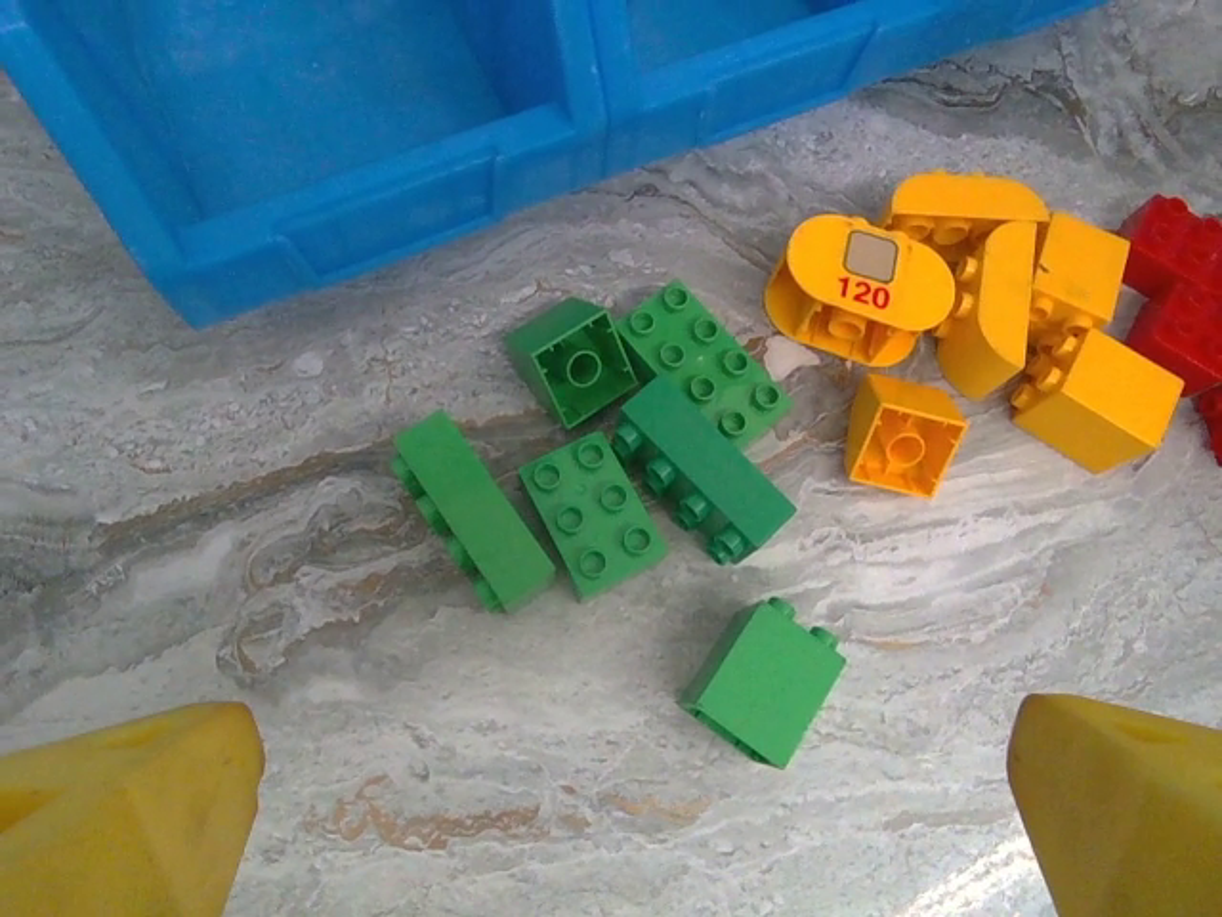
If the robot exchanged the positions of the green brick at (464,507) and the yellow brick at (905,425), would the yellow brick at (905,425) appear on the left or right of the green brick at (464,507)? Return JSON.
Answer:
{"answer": "left"}
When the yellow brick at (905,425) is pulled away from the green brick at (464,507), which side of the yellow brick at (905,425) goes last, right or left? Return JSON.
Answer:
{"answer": "left"}
